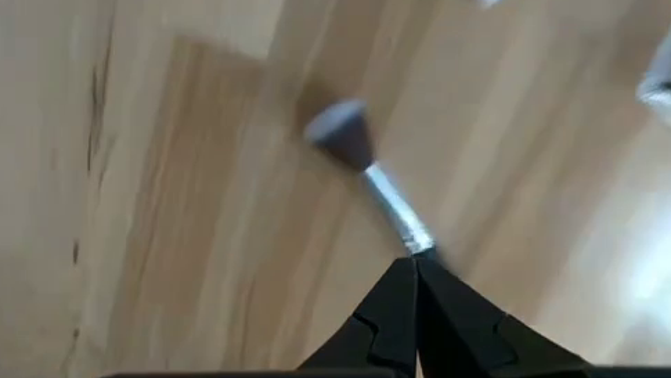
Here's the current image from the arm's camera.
What's the z-distance of the point at (x=603, y=247) from the camera, in metres?
0.213 m
What's the z-distance of the silver ferrule at (x=406, y=231) from the camera, in metres?
0.199 m
What's the z-distance of the thin brush at (x=367, y=169) from the camera, in metres?
0.187 m
What's the z-distance of the point at (x=300, y=157) from the camera, in metres?
0.183 m
